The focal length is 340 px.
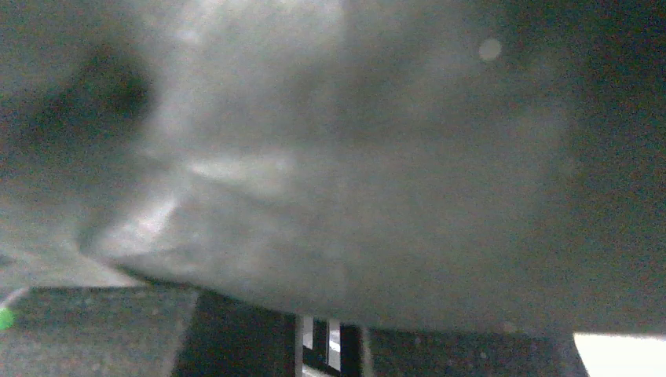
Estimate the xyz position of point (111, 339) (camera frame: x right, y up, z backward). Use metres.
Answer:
(-0.021, -0.014, -0.031)

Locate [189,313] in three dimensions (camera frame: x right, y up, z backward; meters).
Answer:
(-0.014, -0.012, -0.033)

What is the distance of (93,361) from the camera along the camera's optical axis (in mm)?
30

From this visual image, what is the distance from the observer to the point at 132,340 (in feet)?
0.103

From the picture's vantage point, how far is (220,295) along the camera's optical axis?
3.4 centimetres

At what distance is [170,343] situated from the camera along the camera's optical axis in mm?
31

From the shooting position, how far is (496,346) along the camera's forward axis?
0.101 feet

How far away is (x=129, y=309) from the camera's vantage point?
0.033 meters

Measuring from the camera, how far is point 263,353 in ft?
0.143

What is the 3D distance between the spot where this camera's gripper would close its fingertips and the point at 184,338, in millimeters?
118

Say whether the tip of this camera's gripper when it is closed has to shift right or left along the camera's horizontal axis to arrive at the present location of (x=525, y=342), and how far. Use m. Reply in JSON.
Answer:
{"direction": "right", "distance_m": 0.023}

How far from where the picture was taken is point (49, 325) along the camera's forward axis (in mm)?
32

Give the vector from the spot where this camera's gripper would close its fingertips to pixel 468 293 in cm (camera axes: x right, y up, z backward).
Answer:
(1.6, 1.0, 12.1)

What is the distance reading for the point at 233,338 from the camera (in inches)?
1.47

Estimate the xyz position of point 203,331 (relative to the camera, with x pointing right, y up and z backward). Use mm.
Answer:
(-13, -14, -32)

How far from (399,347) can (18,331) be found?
0.116ft
